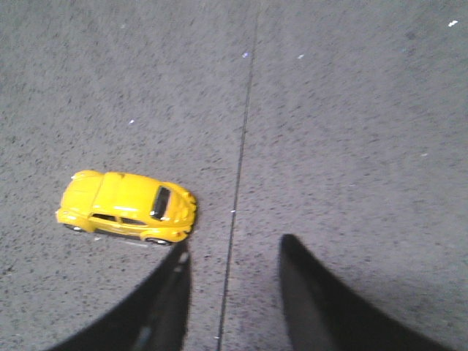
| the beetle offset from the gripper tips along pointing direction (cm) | 13.6 |
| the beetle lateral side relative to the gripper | left |
